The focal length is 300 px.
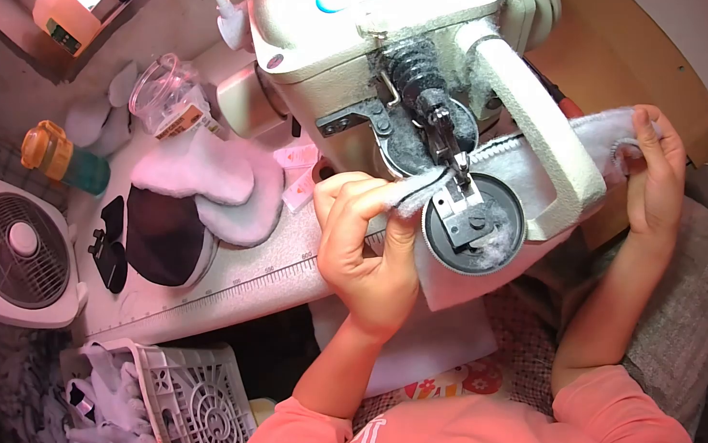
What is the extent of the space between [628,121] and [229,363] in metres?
0.74

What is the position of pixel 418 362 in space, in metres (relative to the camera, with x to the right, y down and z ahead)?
(0.090, 0.206, 0.391)

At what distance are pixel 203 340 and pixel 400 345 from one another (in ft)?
1.34

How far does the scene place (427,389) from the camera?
357 millimetres

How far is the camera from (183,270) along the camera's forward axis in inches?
12.33

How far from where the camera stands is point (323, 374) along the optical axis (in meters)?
0.26

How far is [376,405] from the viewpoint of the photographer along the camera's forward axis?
14.78 inches

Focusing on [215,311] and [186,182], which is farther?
[215,311]

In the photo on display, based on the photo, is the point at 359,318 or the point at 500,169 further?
the point at 359,318

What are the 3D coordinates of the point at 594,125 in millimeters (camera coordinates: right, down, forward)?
(159, -63, 141)

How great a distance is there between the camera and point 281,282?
329 mm

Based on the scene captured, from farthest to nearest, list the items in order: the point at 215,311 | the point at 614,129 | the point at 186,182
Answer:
the point at 215,311
the point at 186,182
the point at 614,129

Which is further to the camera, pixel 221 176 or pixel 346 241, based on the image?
pixel 221 176

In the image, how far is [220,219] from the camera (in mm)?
318

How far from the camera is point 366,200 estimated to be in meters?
0.17

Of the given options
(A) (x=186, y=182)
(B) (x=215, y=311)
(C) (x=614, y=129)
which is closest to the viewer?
(C) (x=614, y=129)

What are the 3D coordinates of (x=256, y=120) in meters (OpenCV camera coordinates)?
(-0.078, -0.077, 0.213)

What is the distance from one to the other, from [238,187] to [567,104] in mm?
404

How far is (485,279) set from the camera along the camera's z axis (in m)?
0.20

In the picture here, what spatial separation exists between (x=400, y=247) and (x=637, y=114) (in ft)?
0.68

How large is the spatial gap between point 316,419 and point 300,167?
0.958 ft

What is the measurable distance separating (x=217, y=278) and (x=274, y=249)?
92mm

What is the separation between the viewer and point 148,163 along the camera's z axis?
315 millimetres
